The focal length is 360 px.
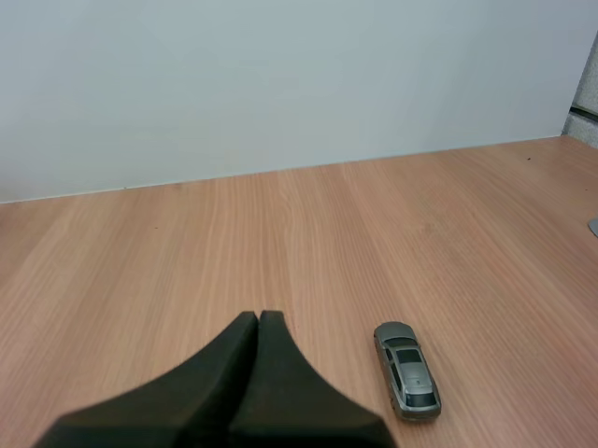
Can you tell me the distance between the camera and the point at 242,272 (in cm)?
33.1

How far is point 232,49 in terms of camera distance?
0.395 meters

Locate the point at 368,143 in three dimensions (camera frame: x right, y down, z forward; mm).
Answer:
(90, -113, 484)

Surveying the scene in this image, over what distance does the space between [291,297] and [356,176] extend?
215mm

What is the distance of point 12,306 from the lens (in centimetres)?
31.4

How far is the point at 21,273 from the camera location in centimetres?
35.1

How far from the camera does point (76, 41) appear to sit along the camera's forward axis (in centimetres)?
37.2

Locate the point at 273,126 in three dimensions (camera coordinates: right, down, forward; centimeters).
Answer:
(-3.5, -12.7, 45.4)

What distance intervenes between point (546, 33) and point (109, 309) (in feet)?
1.846

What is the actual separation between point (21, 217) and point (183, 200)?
200 mm

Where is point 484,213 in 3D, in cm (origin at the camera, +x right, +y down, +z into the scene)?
(19.1, -1.5, 37.6)

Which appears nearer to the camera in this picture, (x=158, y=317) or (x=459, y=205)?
(x=158, y=317)

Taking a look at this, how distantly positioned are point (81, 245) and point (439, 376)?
1.195ft

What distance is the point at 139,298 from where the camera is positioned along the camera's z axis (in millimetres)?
312

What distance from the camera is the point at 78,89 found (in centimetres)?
40.0

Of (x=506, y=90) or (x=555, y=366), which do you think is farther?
(x=506, y=90)

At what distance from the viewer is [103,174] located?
0.464 metres

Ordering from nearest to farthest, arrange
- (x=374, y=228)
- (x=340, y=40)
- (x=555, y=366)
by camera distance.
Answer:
1. (x=555, y=366)
2. (x=374, y=228)
3. (x=340, y=40)

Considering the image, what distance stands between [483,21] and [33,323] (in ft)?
1.801

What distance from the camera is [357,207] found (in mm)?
403

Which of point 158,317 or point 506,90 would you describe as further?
point 506,90

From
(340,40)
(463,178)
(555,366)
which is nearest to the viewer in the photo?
(555,366)

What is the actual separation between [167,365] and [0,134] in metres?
0.368
